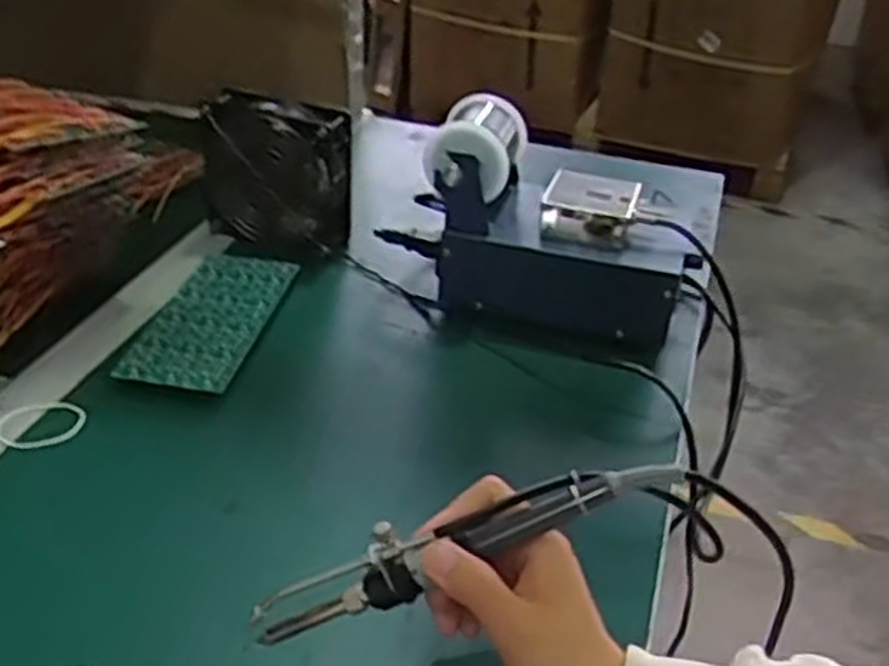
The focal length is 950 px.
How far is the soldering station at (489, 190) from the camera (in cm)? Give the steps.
Edges: (437, 131), (650, 357)
Actual size ≈ 23.4 cm
Size in the image = √((650 − 437)² + (357 − 131)²) = 311 px
Depth = focal length × actual size ÷ size in the image = 950 × 23.4 ÷ 311 = 71.5 cm
